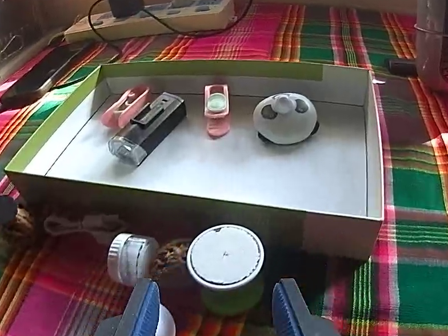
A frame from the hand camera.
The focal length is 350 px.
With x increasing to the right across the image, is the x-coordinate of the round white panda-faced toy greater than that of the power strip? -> yes
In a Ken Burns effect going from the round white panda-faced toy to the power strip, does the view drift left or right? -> left
